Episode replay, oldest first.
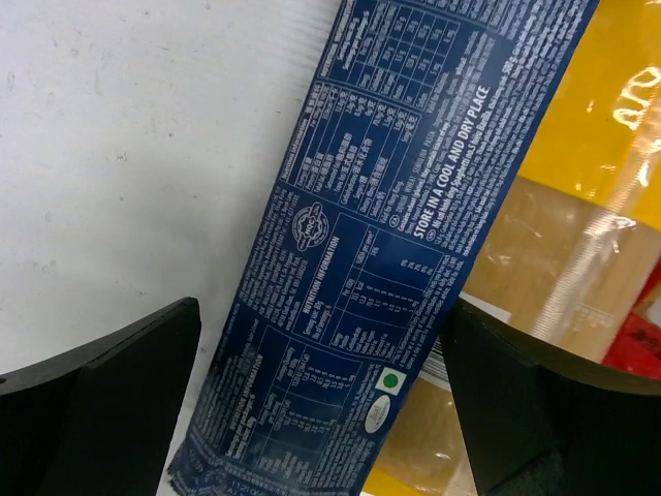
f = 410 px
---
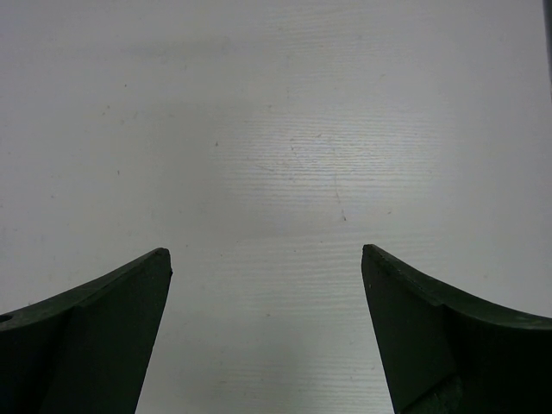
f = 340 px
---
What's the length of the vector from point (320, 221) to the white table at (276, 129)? Looks like 8.5 centimetres.
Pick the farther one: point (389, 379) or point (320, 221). Farther: point (320, 221)
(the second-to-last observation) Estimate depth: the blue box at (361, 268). Maybe 11.6 centimetres.
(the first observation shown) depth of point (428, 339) Maybe 12.6 centimetres.
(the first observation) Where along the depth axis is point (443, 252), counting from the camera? That's 11.6 centimetres.
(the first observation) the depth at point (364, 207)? The camera is 11.3 centimetres from point (364, 207).
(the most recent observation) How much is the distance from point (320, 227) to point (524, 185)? Best guess: 17.3 centimetres.
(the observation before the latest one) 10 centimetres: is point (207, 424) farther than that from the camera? Yes
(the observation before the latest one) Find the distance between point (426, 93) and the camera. It's roughly 10.7 centimetres from the lens.
